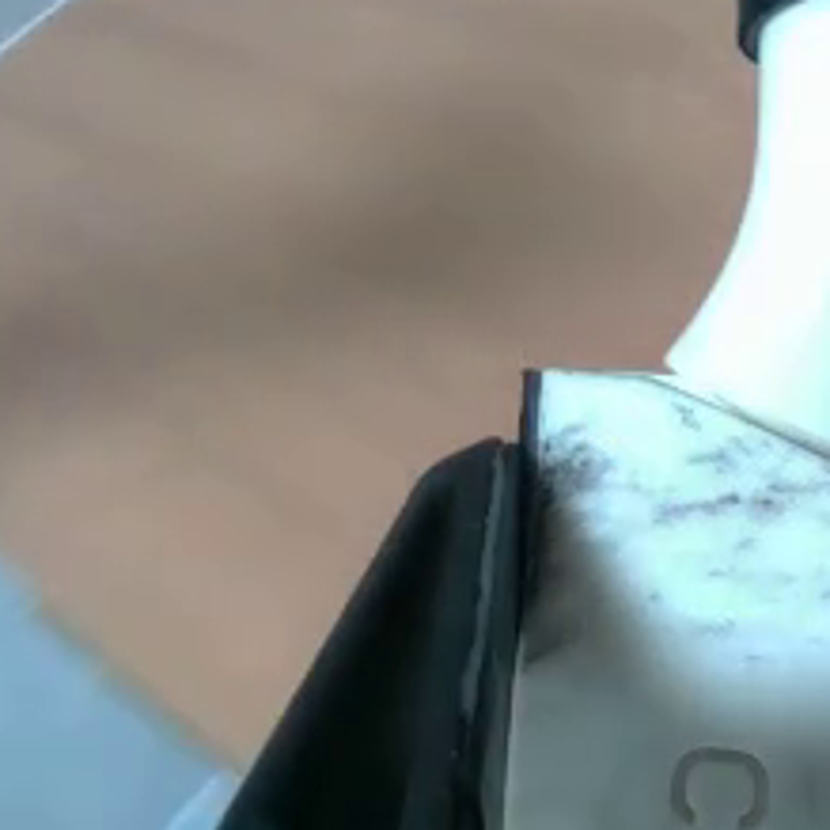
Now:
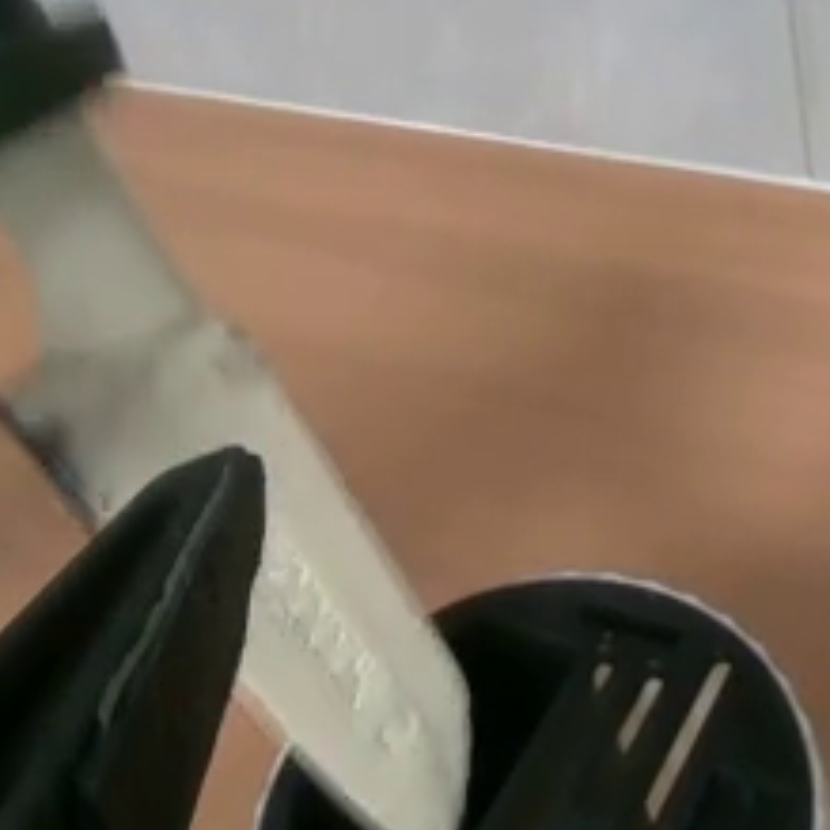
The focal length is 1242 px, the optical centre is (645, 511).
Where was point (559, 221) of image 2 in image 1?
out of view
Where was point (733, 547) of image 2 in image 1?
out of view
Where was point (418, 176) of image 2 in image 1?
out of view
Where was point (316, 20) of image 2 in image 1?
out of view
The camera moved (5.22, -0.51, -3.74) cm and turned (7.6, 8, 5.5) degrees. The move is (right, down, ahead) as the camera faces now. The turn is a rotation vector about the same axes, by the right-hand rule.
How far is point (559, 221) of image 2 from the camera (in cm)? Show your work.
In image 1: out of view, so can't triangulate
Depth ≈ 78.9 cm
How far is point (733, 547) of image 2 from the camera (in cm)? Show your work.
In image 1: out of view, so can't triangulate
Depth ≈ 59.1 cm
